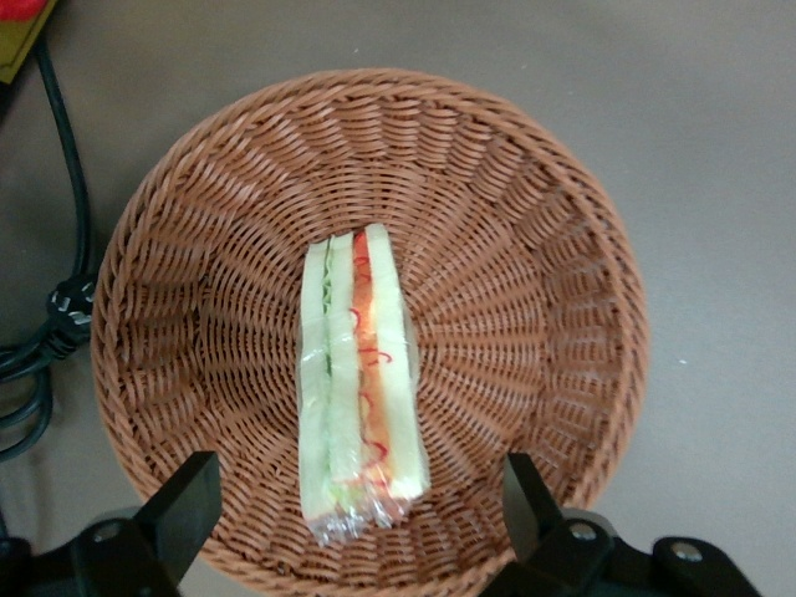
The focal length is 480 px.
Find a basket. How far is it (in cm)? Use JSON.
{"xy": [524, 225], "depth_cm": 28.3}
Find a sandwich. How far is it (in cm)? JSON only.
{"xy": [358, 389], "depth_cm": 21.1}
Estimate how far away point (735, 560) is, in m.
0.33
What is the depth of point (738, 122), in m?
0.30
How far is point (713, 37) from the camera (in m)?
0.30
